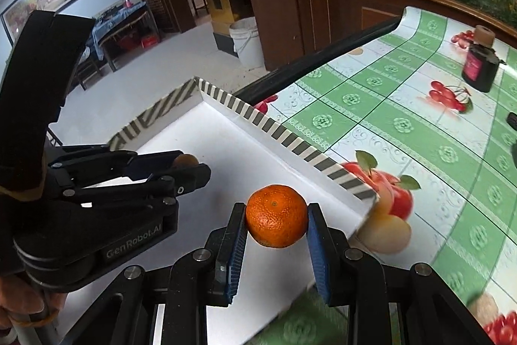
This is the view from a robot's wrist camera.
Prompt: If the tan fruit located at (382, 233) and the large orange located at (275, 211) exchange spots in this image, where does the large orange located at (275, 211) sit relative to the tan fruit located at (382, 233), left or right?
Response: Right

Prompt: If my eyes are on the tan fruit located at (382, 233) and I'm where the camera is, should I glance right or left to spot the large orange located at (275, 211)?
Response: Left

